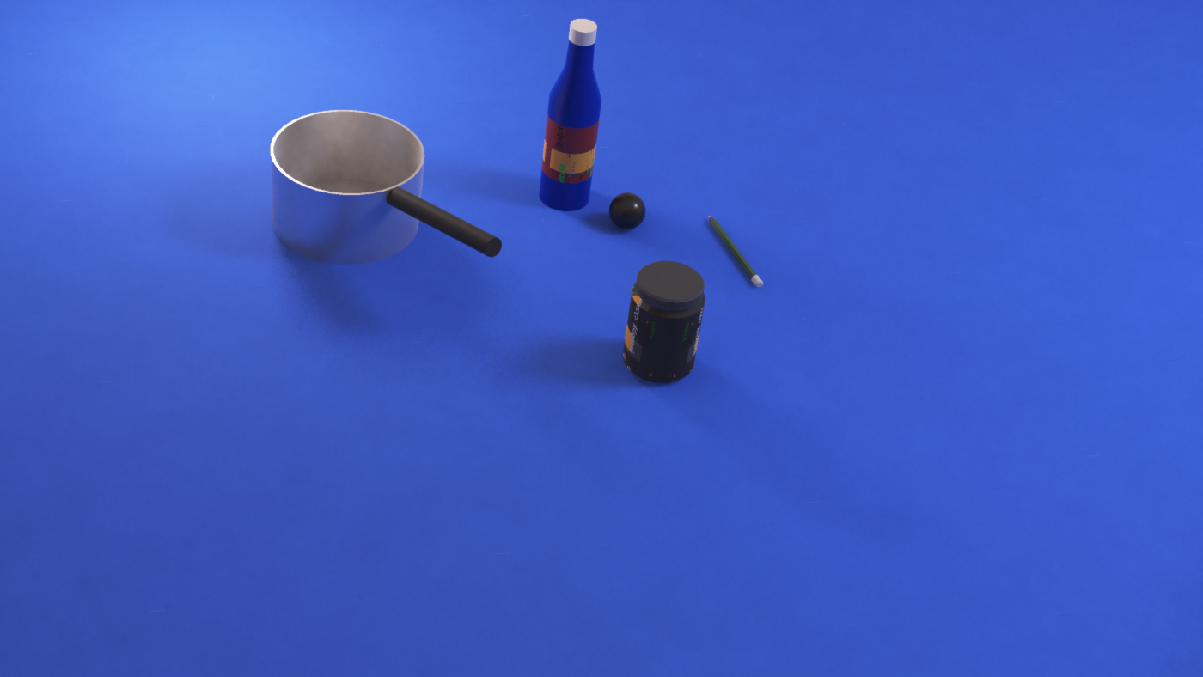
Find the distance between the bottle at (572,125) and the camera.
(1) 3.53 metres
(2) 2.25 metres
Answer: 2
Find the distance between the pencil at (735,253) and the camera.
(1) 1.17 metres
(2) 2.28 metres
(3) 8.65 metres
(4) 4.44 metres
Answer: 2
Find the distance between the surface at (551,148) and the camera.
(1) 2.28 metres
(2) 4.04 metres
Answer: 1
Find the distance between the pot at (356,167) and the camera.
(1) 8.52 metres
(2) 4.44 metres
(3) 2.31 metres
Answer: 3
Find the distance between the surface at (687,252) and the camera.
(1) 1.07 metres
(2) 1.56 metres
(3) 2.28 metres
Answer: 3
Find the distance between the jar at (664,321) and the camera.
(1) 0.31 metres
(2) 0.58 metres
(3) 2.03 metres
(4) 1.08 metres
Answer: 3
